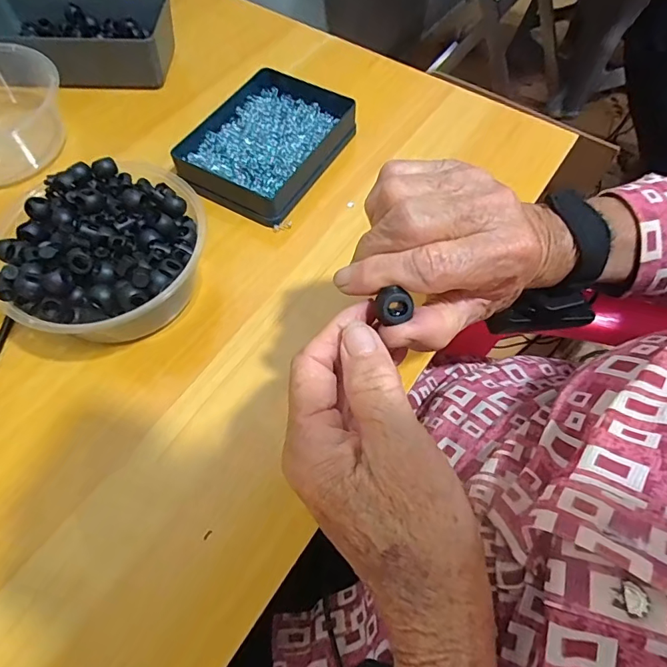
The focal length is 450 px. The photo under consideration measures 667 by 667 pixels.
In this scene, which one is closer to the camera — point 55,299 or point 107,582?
point 107,582

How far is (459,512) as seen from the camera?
0.526 feet

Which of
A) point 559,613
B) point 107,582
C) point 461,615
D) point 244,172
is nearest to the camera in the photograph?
point 461,615

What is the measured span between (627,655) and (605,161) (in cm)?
77.4

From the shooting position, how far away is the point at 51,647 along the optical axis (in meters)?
0.238

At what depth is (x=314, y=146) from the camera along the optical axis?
40.8 centimetres

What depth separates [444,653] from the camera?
151 mm

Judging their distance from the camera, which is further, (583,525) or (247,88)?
(247,88)

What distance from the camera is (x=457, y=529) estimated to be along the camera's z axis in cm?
15.7

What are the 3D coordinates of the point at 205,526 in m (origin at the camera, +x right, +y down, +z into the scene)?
(-0.077, 0.117, 0.275)

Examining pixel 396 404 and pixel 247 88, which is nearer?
pixel 396 404

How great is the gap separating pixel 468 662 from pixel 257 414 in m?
0.195

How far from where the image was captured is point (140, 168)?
0.453m

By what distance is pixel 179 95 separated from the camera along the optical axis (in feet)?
1.576

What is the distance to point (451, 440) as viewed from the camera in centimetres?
29.9

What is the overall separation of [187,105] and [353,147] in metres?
0.197

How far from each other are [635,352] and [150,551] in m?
0.299

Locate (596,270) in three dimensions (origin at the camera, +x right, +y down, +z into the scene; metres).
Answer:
(0.164, -0.039, 0.283)

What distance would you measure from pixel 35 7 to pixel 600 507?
0.653 m

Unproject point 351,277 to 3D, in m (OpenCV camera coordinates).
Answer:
(0.008, -0.026, 0.213)

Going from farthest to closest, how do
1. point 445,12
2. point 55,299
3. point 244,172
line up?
point 445,12 → point 244,172 → point 55,299

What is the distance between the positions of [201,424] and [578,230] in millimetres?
270

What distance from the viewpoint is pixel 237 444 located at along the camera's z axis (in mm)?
302
